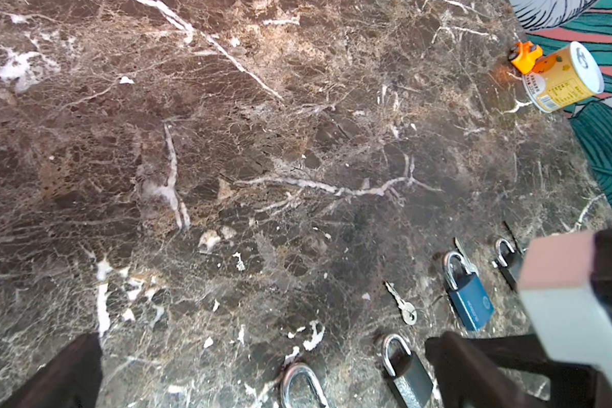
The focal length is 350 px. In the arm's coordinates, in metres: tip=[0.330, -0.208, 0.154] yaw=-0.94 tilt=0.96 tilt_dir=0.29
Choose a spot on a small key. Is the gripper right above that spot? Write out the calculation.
Small key: at (409, 312)
Where the gripper would land: (159, 334)
Offset right in the image ≈ 0.206 m
Offset up in the image ≈ 0.011 m
Image right, in the arm's axes = (cos(yaw), sin(yaw)) = (cos(-0.94), sin(-0.94)) = (0.590, -0.808)
Image up, in the arm's axes = (-sin(yaw), cos(yaw)) = (0.808, 0.590)
Move = offset right · image right + offset up · image up = 0.206 · (0.590, -0.808) + 0.011 · (0.808, 0.590) = (0.130, -0.160) m
Goal = tip + move = (0.330, -0.208) + (0.130, -0.160) = (0.460, -0.368) m
Length of the move = √(0.130² + (-0.160)²) = 0.206 m
Lined up (within 0.02 m)? 0.206 ≥ 0.02, so no
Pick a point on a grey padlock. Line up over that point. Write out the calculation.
Grey padlock: at (413, 385)
Where the gripper would land: (159, 334)
Offset right in the image ≈ 0.189 m
Offset up in the image ≈ -0.036 m
Image right, in the arm's axes = (cos(yaw), sin(yaw)) = (cos(-0.94), sin(-0.94)) = (0.590, -0.808)
Image up, in the arm's axes = (-sin(yaw), cos(yaw)) = (0.808, 0.590)
Move = offset right · image right + offset up · image up = 0.189 · (0.590, -0.808) + (-0.036) · (0.808, 0.590) = (0.082, -0.174) m
Goal = tip + move = (0.330, -0.208) + (0.082, -0.174) = (0.412, -0.382) m
Length of the move = √(0.082² + (-0.174)²) = 0.192 m
Lined up to begin with (within 0.02 m)? 0.192 ≥ 0.02, so no
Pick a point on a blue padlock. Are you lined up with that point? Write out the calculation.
Blue padlock: at (467, 293)
Where the gripper would land: (159, 334)
Offset right in the image ≈ 0.266 m
Offset up in the image ≈ 0.025 m
Image right, in the arm's axes = (cos(yaw), sin(yaw)) = (cos(-0.94), sin(-0.94)) = (0.590, -0.808)
Image up, in the arm's axes = (-sin(yaw), cos(yaw)) = (0.808, 0.590)
Move = offset right · image right + offset up · image up = 0.266 · (0.590, -0.808) + 0.025 · (0.808, 0.590) = (0.177, -0.200) m
Goal = tip + move = (0.330, -0.208) + (0.177, -0.200) = (0.507, -0.408) m
Length of the move = √(0.177² + (-0.200)²) = 0.267 m
Lined up (within 0.02 m)? 0.267 ≥ 0.02, so no
